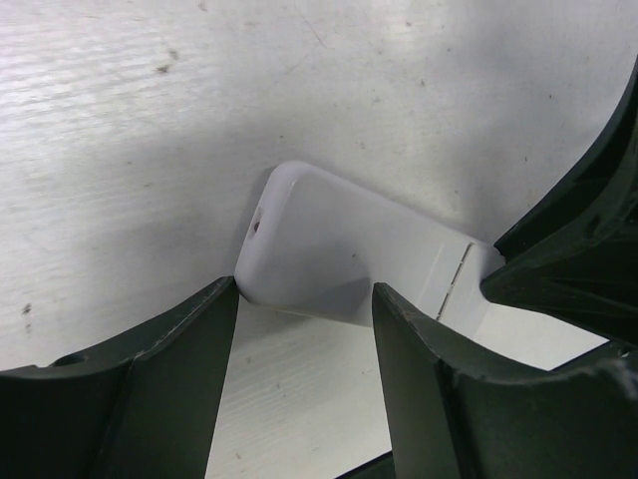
From the viewpoint of this photo, the surface at (605, 306) is 6.1 in away.
Seen from the camera, of the surface at (121, 116) and the surface at (480, 142) the further one is the surface at (480, 142).
The camera sees the surface at (49, 253) at a depth of 5.4 in.
Going straight from the surface at (605, 306) to the surface at (480, 142) covers 3.6 in.
Relative to the surface at (423, 325), the surface at (193, 257) is further back by 2.3 in.
